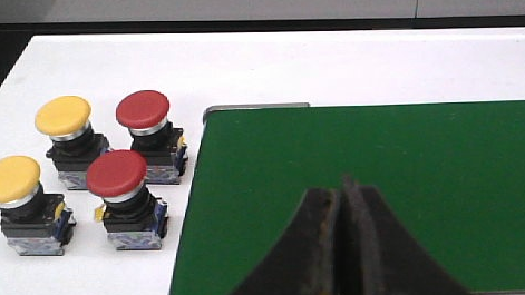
[request] After the wrist spins the camera 360 degrees about its viewing axis, where does the yellow button at x=10, y=178 appear, left or right?
[A] left [B] right
[reply] A
[request] Going by the picture, should the red button at x=117, y=171 be shifted right or left to make it less off-centre?
[A] left [B] right
[reply] B
[request] Suppose the frame gets spun around a half turn. Would the red button at x=117, y=171 then be to the left or right of the yellow button at x=10, y=178?
[A] right [B] left
[reply] B
